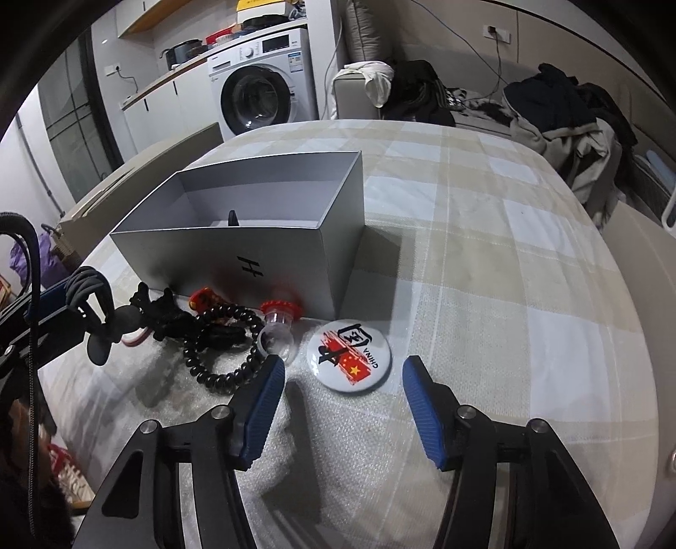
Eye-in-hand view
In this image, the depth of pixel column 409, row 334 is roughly 139 millimeters.
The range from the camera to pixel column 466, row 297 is 151 millimeters.
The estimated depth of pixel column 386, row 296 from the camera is 157 millimeters.
